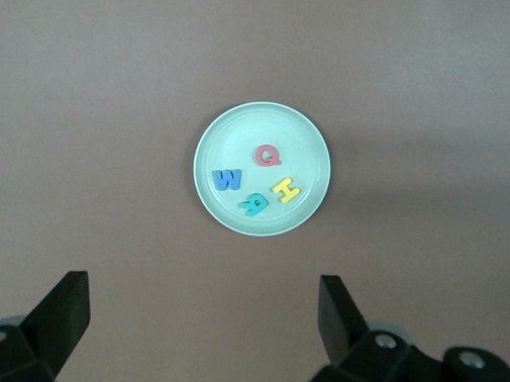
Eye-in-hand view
how should the end effector move to reach the mint green plate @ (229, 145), relative to itself
A rough figure will do.
Right 10 millimeters / up 27 millimeters / forward 431 millimeters.
